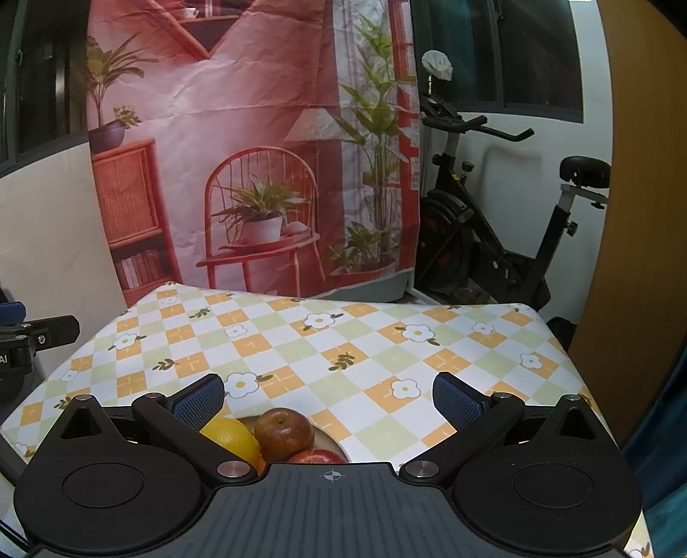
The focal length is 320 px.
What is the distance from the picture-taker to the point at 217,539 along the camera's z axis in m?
0.04

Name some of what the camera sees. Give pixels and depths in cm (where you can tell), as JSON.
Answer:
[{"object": "pale plate", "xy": [333, 442], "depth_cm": 34.6}, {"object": "exercise bike", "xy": [494, 241], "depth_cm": 108.7}, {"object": "wooden panel", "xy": [636, 258]}, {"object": "dark red apple", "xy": [284, 432], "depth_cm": 29.2}, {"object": "red printed backdrop", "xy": [258, 150], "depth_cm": 94.3}, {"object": "floral checked cloth", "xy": [365, 344], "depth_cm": 51.5}]

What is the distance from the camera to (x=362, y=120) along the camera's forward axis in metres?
1.07

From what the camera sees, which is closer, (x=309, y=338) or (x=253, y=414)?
(x=253, y=414)

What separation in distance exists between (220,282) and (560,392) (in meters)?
1.02

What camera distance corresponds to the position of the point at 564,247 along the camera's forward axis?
108.8 cm

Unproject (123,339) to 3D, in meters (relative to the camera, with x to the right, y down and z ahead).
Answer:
(-0.414, 0.079, 0.549)

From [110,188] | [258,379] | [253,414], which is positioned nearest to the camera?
[253,414]

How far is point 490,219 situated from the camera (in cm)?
140.3

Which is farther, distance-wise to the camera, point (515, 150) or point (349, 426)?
point (515, 150)

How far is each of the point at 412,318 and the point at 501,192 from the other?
112.7 cm

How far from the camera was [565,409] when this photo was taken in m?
0.07

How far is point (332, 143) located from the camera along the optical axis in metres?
1.05

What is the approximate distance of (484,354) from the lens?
0.46 m

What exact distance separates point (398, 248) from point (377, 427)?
44.28 inches

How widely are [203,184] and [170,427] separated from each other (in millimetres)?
987

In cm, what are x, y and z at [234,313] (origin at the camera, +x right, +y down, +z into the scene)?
(-19.1, 2.6, 62.8)

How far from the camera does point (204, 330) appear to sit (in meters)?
0.57
